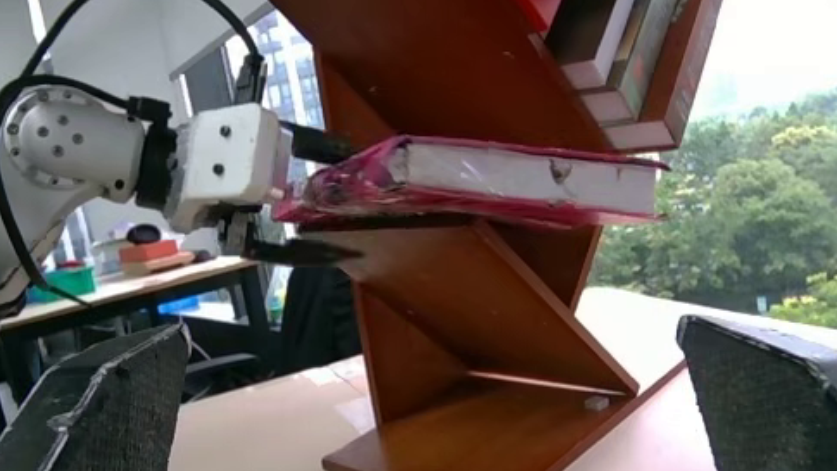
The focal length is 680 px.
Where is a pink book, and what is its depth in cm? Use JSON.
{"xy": [406, 176], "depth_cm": 27.9}
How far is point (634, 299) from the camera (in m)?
0.754
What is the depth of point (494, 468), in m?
0.431
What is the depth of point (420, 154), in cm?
28.0
